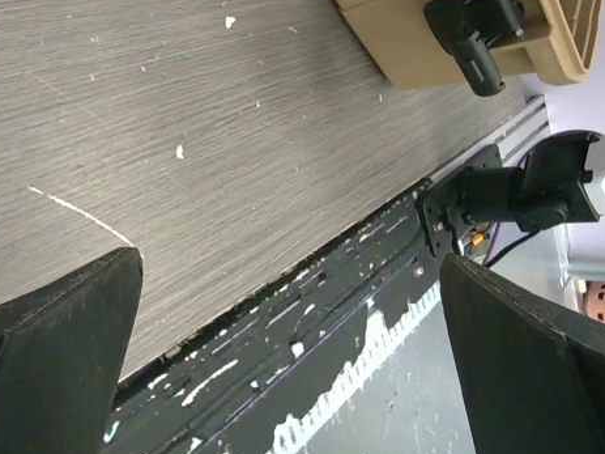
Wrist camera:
**Question:** Should a stitched panorama frame go on the right or left edge to reveal more space on the side of the gripper opposite the black latch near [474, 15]?
**Answer:** left

**Question:** Suppose the left side of the image were blacked out. Would the black latch be hidden?
**Answer:** no

